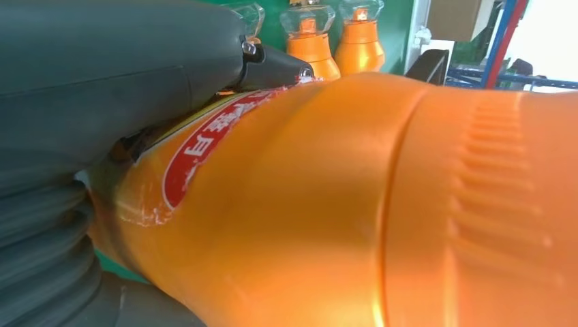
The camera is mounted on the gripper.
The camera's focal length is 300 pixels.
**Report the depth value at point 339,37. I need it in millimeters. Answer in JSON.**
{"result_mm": 543}

